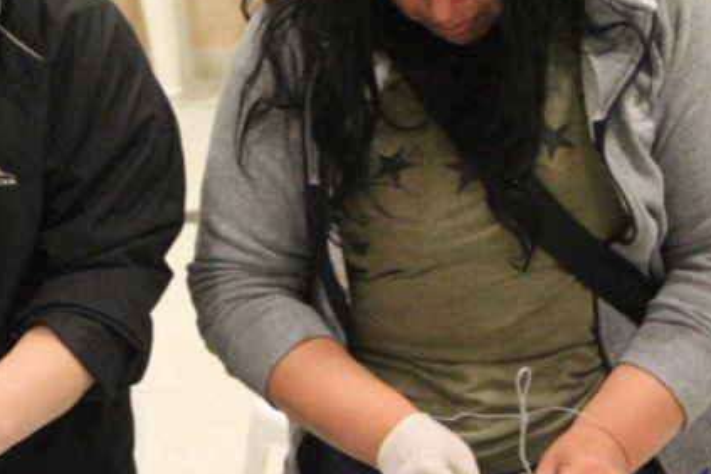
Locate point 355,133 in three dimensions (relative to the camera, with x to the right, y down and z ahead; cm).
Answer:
(0, -10, 150)

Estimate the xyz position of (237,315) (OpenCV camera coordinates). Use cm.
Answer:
(-12, 8, 154)

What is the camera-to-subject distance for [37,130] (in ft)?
4.65

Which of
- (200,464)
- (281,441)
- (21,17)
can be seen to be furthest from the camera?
(200,464)

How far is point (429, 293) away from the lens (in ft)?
5.10

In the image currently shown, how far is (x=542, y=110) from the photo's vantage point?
4.89 ft

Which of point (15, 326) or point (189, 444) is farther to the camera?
point (189, 444)

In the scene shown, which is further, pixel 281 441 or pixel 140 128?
pixel 281 441

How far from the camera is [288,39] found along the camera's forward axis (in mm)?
1523

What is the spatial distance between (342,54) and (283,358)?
304mm

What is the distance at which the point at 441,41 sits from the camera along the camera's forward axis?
5.02ft

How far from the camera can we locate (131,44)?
4.81 ft

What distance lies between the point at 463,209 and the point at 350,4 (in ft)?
0.77

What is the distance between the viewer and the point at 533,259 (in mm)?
1536

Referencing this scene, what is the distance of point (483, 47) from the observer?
149 cm

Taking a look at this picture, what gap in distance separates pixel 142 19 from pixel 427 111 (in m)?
4.46

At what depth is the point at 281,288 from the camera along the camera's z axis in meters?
1.57

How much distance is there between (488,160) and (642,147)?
5.7 inches

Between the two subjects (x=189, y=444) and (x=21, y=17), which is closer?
(x=21, y=17)

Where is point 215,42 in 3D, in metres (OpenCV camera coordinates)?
(-0.54, -0.75, 5.89)

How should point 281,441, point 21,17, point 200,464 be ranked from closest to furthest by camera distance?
point 21,17 < point 281,441 < point 200,464

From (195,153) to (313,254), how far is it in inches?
129

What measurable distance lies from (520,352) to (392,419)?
0.62ft
